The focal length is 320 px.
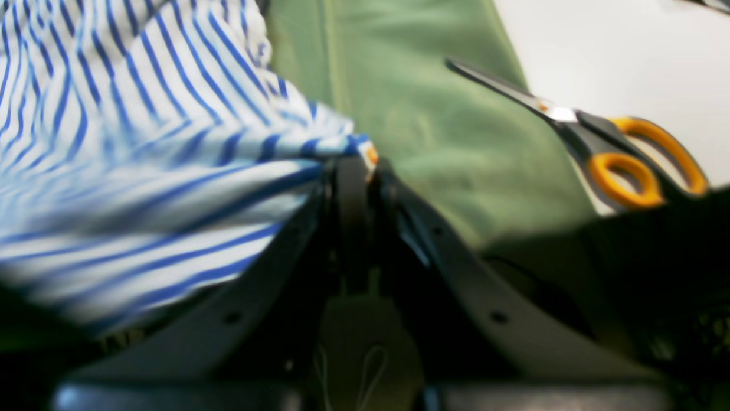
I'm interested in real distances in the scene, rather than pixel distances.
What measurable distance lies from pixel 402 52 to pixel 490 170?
0.141m

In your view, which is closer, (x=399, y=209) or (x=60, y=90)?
(x=399, y=209)

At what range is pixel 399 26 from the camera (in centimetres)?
31.3

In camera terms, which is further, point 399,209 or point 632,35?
point 632,35

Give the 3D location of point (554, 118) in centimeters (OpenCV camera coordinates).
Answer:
(14.9, -6.8, 25.2)

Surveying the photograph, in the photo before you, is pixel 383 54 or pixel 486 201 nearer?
pixel 486 201

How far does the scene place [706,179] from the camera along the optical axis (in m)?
0.228

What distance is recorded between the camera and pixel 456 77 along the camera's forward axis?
28.3 cm

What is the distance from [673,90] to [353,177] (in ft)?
1.062

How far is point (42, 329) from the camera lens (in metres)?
0.214

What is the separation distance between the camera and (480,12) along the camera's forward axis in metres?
0.299

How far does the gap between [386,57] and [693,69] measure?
27.0 centimetres

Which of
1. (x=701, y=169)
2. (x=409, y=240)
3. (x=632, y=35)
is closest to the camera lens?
(x=409, y=240)

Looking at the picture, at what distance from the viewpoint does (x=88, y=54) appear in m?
0.289

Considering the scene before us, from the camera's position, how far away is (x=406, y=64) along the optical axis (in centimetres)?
29.4

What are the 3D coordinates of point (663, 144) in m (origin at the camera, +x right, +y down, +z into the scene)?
(0.226, -0.046, 0.240)

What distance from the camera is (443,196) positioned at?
0.238 meters

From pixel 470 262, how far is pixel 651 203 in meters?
0.232

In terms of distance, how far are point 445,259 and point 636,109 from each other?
0.293 metres

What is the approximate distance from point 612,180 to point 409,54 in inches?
7.68

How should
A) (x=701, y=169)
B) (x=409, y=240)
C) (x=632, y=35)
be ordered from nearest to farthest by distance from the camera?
(x=409, y=240) < (x=701, y=169) < (x=632, y=35)

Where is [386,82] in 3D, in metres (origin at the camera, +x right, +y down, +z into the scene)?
(0.019, -0.108, 0.286)

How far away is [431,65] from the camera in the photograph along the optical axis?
0.291 m
